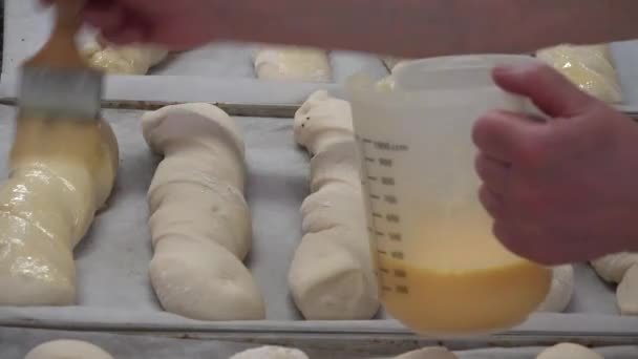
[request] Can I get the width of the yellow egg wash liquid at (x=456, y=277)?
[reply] 4.1 inches
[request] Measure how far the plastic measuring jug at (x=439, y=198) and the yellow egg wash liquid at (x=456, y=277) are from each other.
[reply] 1.9 inches
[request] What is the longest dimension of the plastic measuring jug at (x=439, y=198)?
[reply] 6.6 inches
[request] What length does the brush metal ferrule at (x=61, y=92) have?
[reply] 2.1 inches
